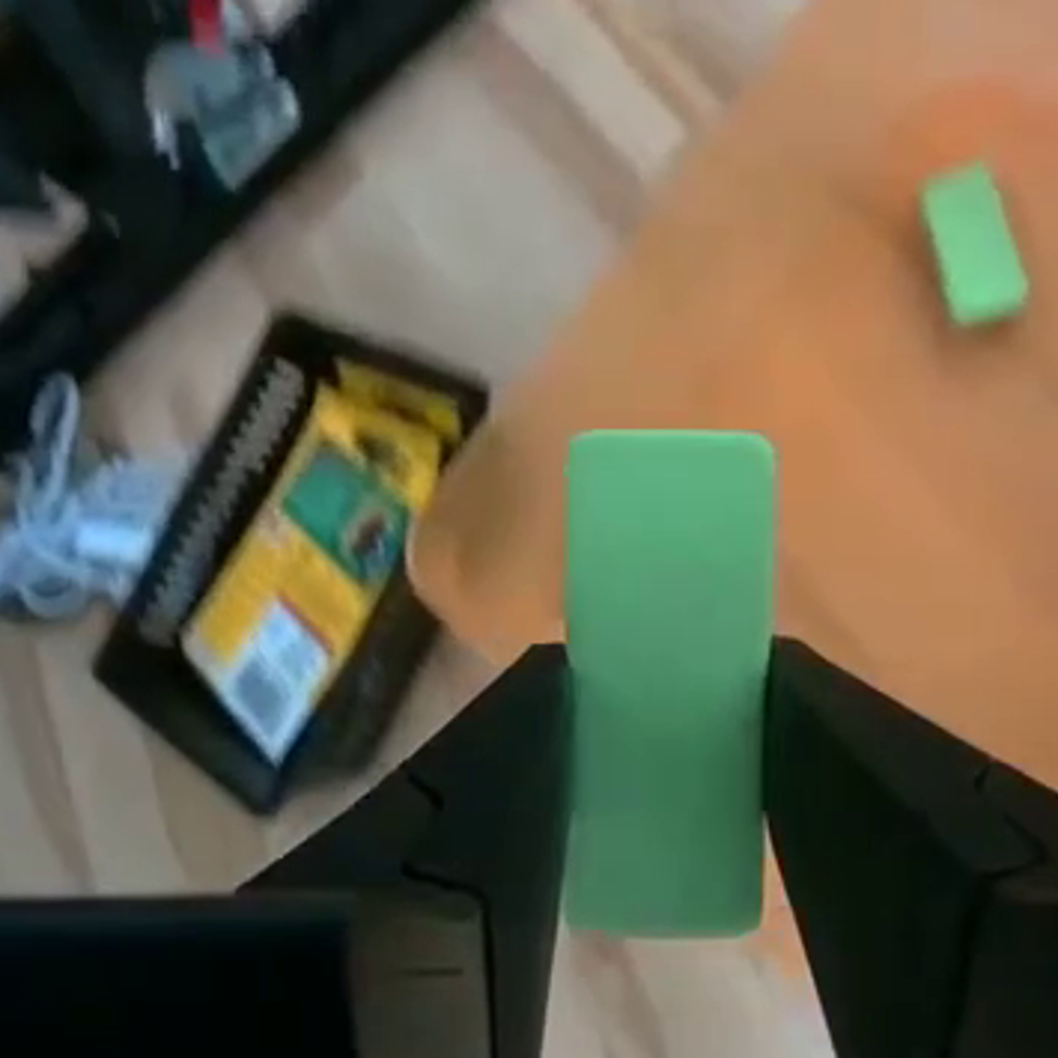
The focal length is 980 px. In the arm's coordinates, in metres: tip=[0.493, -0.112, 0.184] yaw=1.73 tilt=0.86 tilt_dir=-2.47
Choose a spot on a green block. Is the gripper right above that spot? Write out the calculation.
Green block: pixel (666, 645)
Where the gripper would land: (680, 700)
Gap right in the picture ~ 0.003 m
Gap up in the picture ~ 0.005 m
Picture right, in the arm's axes = (cos(yaw), sin(yaw)) = (cos(1.73), sin(1.73)) = (-0.159, 0.987)
Picture up, in the arm's axes = (-sin(yaw), cos(yaw)) = (-0.987, -0.159)
Move = gap right * picture right + gap up * picture up = 0.003 * (-0.159, 0.987) + 0.005 * (-0.987, -0.159) = (-0.005, 0.002) m
Goal = tip + move = (0.493, -0.112) + (-0.005, 0.002) = (0.488, -0.110) m
Distance to move = sqrt((-0.005)**2 + 0.002**2) = 0.005 m
Lined up (within 0.02 m)? 0.005 < 0.02, so yes
